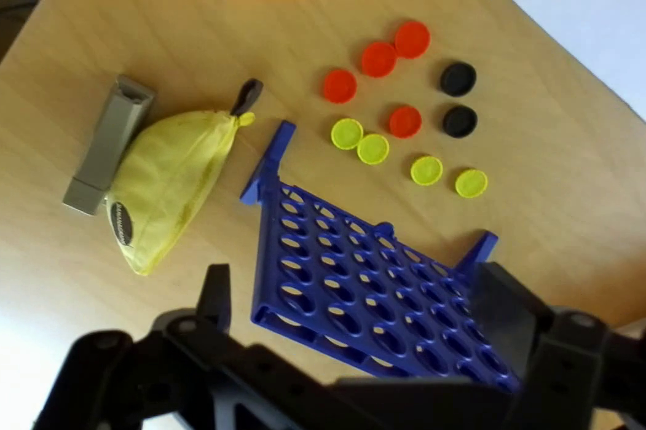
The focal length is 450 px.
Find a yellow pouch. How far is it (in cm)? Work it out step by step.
Position in the image: (177, 154)
Endpoints: (135, 138), (212, 186)
Size in pixels = √((212 − 135)² + (186 − 138)²) = 91 px
Real size ≈ 9.0 cm
Distance from the camera = focal length × real size ÷ size in pixels = 450 × 9.0 ÷ 91 = 44.5 cm
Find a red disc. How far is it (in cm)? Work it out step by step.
Position in the image: (341, 82)
Endpoints: (340, 69), (340, 103)
Size in pixels = 103 − 69 = 34 px
Real size ≈ 3.1 cm
Distance from the camera = focal length × real size ÷ size in pixels = 450 × 3.1 ÷ 34 = 41.0 cm
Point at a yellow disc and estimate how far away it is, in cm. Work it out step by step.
Position in the image: (426, 168)
Endpoints: (412, 178), (441, 163)
Size in pixels = √((441 − 412)² + (178 − 163)²) = 33 px
Real size ≈ 3.3 cm
Distance from the camera = focal length × real size ÷ size in pixels = 450 × 3.3 ÷ 33 = 45.0 cm
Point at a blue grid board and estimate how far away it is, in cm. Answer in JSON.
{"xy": [357, 297], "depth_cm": 32.2}
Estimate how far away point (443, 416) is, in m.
0.087
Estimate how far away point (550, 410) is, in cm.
7.7
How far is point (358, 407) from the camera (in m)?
0.087
